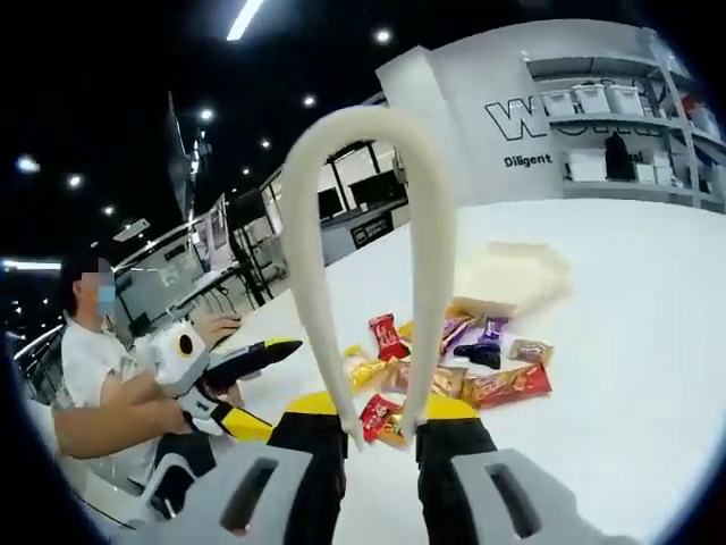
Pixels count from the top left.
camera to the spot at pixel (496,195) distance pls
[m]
2.288 meters.
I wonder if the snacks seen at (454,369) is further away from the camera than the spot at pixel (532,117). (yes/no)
No.
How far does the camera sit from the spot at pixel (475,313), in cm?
27.8 centimeters.
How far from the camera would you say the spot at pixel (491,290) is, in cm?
32.4 centimeters.
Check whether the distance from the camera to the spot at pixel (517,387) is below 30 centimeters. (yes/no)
Yes.
